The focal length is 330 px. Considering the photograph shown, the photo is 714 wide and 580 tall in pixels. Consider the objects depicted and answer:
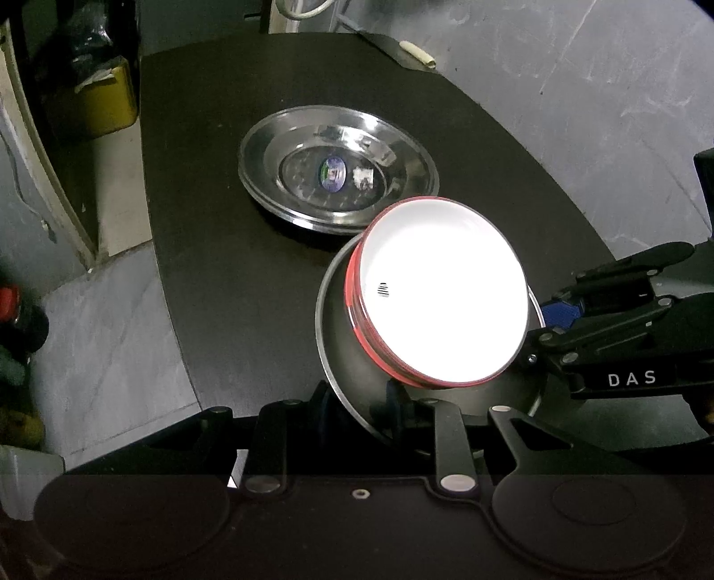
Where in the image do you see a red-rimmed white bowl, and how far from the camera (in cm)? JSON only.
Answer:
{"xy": [442, 298], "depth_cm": 14.9}

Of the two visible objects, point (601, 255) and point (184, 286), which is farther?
point (601, 255)

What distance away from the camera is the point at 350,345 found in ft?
0.446

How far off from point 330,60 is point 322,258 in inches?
15.06

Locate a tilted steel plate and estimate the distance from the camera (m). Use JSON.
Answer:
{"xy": [340, 357], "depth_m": 0.134}

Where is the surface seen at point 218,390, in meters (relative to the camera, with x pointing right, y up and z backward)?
(-0.082, -0.048, -0.176)

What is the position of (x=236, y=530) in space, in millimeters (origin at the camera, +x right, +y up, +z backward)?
(-21, -38, -45)

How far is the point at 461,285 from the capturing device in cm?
15.3

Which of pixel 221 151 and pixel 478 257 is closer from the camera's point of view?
pixel 478 257

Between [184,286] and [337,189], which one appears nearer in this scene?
[184,286]

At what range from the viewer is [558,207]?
1.176 ft

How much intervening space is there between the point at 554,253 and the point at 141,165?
152.3 centimetres

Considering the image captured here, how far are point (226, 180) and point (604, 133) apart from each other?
0.438 m

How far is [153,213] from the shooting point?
0.218 meters

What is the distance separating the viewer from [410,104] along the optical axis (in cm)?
38.3

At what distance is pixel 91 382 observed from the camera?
751mm

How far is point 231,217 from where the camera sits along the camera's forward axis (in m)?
0.233

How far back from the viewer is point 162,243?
20.9 centimetres

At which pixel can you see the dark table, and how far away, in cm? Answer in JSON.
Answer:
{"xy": [214, 268], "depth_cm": 21.1}

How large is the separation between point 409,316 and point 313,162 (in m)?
0.190
